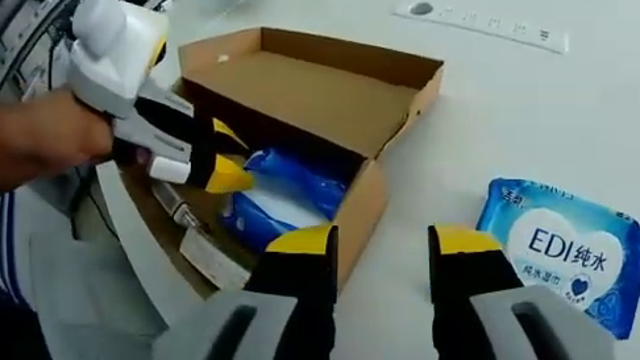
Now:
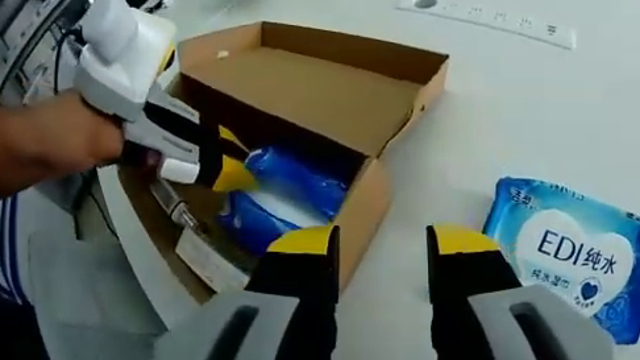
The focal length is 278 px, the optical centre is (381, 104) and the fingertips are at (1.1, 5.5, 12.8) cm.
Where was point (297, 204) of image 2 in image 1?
[298, 203]
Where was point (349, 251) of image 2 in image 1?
[347, 250]
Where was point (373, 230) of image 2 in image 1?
[370, 229]
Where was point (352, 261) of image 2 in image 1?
[350, 260]
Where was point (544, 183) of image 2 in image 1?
[534, 184]
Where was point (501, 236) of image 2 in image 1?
[493, 234]
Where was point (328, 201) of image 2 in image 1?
[329, 199]
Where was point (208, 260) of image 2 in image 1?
[212, 259]
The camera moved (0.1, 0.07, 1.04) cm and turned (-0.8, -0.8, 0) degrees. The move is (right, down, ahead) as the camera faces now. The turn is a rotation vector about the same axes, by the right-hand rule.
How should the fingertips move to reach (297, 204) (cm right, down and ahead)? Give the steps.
In image 1: (298, 203)
Lens distortion: small
Without the rotation = (298, 203) rotated by (0.8, 0.8, 0) degrees = (303, 198)
Disparity in x = 303 - 297 = 6 px, too small to triangulate
Estimated depth: about 20.2 cm
Right of the camera: about -6.6 cm
Down from the camera: about 7.8 cm
Offset = (right, down, depth) - fingertips = (-6.6, 7.8, 20.2) - (1.1, 5.5, 12.8) = (-7.7, 2.3, 7.4) cm
Between the fingers? no
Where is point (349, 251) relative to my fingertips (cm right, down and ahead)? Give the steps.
In image 1: (347, 250)
Lens distortion: too large to triangulate
Estimated depth: about 17.9 cm
Right of the camera: about -2.3 cm
Down from the camera: about 10.5 cm
Offset = (right, down, depth) - fingertips = (-2.3, 10.5, 17.9) - (1.1, 5.5, 12.8) = (-3.4, 5.0, 5.1) cm
Between the fingers? no
